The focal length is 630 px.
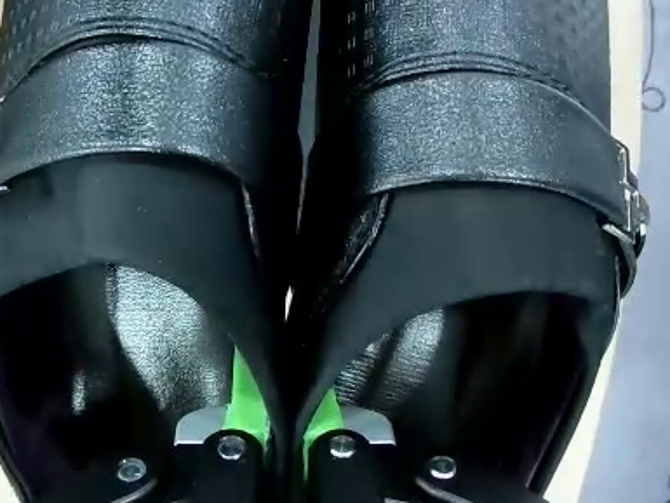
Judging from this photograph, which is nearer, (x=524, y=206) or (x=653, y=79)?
(x=524, y=206)

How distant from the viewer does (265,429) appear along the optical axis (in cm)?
10.9

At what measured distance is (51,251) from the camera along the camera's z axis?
0.315ft

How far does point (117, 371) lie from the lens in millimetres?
138

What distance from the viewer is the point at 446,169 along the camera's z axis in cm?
10.6

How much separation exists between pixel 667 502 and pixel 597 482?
0.745 feet

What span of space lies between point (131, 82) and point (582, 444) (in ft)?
1.25

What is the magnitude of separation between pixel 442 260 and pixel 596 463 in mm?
1407

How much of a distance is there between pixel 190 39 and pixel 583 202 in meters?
0.08

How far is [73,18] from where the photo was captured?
10.9 cm

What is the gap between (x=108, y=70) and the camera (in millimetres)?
105

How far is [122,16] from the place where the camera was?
0.11 meters

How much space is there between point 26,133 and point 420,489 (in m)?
0.09

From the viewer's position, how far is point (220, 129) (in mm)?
109

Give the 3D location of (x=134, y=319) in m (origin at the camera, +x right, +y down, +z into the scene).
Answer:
(-0.045, 0.016, 0.137)

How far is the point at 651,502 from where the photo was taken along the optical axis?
51.47 inches

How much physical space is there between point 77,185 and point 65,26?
3.5cm

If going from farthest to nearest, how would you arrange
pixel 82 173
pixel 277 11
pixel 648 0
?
1. pixel 648 0
2. pixel 277 11
3. pixel 82 173

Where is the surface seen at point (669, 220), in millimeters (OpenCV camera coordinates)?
(740, -57, 1261)

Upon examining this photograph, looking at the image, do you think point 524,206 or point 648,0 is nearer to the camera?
point 524,206

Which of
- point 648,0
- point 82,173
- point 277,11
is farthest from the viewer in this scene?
point 648,0

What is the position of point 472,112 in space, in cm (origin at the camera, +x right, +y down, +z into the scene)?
(2.5, -2.4, 10.8)

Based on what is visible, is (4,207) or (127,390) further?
(127,390)
